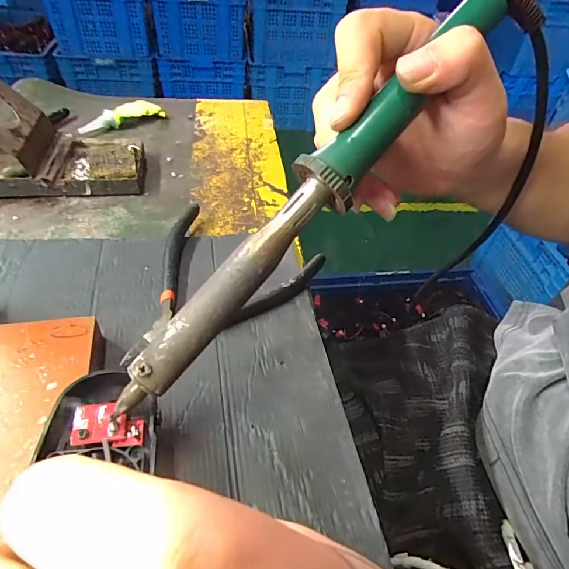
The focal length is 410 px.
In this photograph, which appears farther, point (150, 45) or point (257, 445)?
point (150, 45)

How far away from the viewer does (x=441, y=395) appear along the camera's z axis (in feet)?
1.149

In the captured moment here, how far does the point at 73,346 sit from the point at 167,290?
2.74 inches

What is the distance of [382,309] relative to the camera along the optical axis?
3.454 feet

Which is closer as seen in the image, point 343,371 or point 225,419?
point 225,419

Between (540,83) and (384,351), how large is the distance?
24.1 centimetres

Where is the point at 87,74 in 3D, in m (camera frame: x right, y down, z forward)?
(-0.786, -0.839, 1.650)

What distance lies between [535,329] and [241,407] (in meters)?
0.303

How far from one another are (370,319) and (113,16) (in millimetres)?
1441

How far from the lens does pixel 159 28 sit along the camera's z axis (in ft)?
5.197

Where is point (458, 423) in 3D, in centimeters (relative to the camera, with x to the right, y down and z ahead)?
(12.9, 10.3, 30.4)

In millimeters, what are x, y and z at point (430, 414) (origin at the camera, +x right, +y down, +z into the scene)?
(120, 106, 337)

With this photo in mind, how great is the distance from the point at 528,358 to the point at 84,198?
15.36 inches

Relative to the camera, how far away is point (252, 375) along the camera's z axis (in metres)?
0.251

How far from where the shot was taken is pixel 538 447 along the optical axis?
0.286 metres

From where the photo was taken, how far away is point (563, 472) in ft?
0.844

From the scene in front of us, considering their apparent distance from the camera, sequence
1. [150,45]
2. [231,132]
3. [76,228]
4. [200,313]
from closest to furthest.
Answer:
[200,313] < [76,228] < [231,132] < [150,45]

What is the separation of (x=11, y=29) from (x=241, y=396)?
2200 millimetres

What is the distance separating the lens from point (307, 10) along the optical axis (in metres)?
1.577

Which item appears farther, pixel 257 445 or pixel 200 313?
pixel 257 445

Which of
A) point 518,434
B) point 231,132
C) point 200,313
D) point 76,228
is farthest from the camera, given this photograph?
point 231,132

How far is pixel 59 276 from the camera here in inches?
11.49

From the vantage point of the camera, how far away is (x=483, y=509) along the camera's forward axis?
0.265 m
